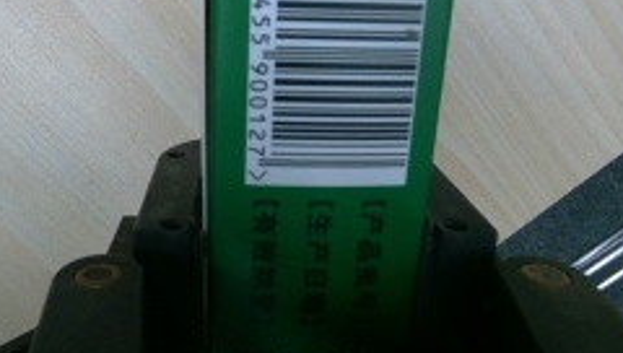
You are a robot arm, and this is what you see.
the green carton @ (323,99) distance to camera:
7.2 centimeters.
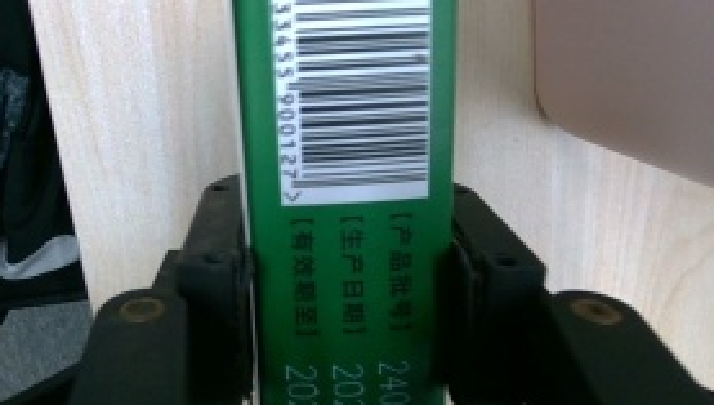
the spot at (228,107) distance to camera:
20.2 centimeters.
